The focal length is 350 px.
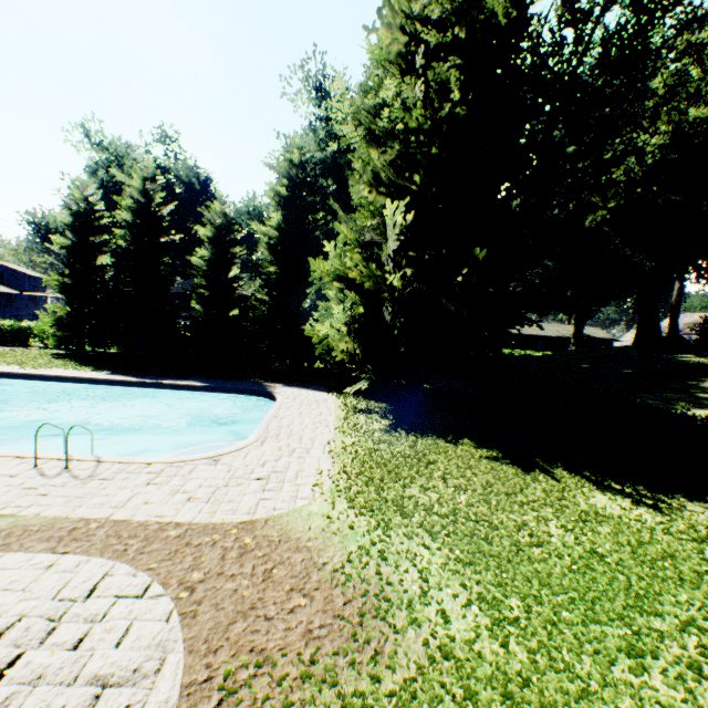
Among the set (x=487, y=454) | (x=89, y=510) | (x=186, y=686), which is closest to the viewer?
(x=186, y=686)

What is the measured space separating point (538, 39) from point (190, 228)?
43952 mm

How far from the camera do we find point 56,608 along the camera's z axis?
4.43m

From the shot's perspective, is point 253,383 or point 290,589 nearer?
point 290,589

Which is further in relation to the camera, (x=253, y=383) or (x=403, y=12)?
(x=253, y=383)

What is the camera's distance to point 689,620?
16.6 feet

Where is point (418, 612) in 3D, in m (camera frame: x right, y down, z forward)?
(0.88, 3.53, 4.84)

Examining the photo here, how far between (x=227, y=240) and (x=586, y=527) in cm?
2658

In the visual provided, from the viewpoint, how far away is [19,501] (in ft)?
21.9

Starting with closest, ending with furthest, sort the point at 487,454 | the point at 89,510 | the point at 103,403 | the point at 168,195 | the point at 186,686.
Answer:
the point at 186,686 < the point at 89,510 < the point at 487,454 < the point at 103,403 < the point at 168,195

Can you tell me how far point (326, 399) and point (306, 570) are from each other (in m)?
12.1

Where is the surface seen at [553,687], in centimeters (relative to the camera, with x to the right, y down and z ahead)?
(221, 369, 392)

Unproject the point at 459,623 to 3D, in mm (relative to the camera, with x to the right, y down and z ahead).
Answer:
(1407, 3588, 4715)

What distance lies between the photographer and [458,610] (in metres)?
4.94

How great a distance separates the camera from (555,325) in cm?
6444

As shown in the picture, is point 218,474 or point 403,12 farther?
point 403,12

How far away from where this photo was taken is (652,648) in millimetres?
4492

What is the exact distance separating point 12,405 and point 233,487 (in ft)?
59.0

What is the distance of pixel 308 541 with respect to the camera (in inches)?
244

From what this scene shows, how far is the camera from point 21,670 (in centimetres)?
366

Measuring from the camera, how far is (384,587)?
5.18 metres

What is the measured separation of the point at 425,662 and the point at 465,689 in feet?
1.61

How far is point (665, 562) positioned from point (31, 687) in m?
9.20
